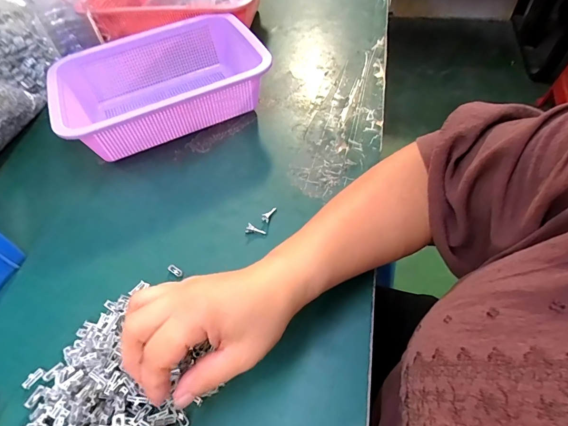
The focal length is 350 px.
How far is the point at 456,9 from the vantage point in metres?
2.109

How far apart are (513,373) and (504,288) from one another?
4.9cm

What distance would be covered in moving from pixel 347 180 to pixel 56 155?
37.8 centimetres

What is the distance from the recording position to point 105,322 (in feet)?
0.936

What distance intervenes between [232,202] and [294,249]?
15.2 cm

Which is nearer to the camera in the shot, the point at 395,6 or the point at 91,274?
the point at 91,274

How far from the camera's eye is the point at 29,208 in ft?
1.317

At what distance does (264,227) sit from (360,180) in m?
0.111

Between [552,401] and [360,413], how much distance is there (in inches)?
4.86

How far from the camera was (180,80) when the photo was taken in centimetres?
53.2

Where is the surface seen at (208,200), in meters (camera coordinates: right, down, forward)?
(-0.086, -0.014, 0.391)

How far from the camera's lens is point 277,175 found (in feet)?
1.333

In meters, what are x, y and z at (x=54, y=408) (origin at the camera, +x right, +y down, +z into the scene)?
(-0.170, 0.145, 0.253)

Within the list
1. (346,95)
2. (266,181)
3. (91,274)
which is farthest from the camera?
(346,95)

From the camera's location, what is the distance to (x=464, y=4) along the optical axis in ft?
6.811

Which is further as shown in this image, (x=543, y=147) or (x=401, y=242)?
(x=401, y=242)

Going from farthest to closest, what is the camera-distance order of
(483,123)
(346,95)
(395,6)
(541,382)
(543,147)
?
(395,6)
(346,95)
(483,123)
(543,147)
(541,382)

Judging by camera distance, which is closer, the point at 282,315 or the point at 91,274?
the point at 282,315

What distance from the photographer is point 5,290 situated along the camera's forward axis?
0.340 metres

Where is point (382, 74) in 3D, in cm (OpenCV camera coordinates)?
(14.4, -20.3, 51.0)

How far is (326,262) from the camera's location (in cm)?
25.2

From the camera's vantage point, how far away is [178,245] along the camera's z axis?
362 millimetres

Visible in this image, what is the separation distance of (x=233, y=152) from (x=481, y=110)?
269 mm
